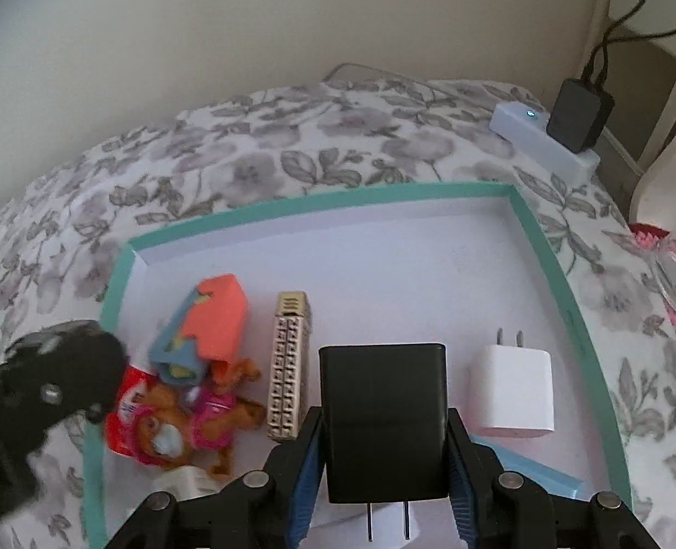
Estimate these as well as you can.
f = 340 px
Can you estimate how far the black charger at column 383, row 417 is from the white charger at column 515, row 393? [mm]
about 81 millimetres
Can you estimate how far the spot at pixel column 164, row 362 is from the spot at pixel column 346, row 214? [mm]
about 151 millimetres
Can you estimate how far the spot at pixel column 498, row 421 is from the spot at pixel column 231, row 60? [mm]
about 520 millimetres
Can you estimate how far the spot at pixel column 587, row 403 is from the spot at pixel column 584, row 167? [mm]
about 220 millimetres
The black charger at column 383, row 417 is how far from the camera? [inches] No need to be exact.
about 4 inches
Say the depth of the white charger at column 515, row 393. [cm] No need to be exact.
about 13 centimetres
